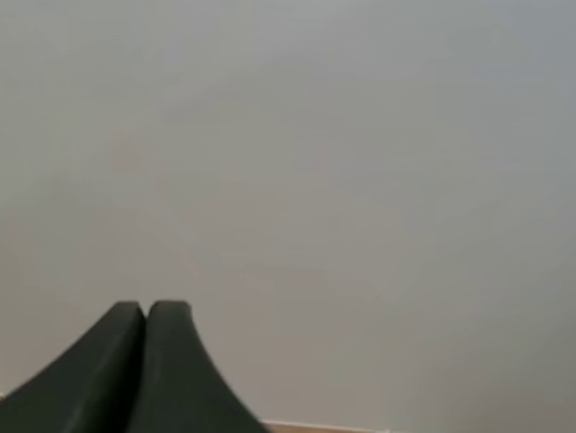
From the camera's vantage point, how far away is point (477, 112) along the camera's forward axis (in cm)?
41.0

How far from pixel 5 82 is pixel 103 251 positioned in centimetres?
14.2

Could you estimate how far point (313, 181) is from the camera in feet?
1.43

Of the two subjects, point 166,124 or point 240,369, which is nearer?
point 166,124

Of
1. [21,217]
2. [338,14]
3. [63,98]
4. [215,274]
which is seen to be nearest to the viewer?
[338,14]

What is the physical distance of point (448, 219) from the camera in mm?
459

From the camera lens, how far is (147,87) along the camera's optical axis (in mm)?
392

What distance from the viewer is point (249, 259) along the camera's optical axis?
475mm

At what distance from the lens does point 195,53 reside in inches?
14.94

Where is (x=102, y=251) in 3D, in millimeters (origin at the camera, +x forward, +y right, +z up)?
(468, -135, -25)

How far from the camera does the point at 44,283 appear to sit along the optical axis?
0.49 metres

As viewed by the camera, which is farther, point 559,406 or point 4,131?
point 559,406

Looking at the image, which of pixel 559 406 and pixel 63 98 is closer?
pixel 63 98

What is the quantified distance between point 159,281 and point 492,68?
0.27 m

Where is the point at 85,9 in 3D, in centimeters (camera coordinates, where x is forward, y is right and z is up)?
(36.1, -11.7, 12.0)

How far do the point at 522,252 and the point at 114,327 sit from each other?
42.0cm

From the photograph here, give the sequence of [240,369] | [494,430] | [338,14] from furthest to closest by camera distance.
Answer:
[494,430] → [240,369] → [338,14]

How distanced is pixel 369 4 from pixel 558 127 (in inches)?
5.78

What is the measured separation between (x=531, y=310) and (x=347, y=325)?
13.5 centimetres

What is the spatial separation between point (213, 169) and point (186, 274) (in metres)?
0.10

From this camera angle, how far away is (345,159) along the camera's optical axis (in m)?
0.43

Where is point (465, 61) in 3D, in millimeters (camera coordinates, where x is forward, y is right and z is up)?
(389, 104, 91)

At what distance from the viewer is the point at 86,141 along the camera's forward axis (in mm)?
414
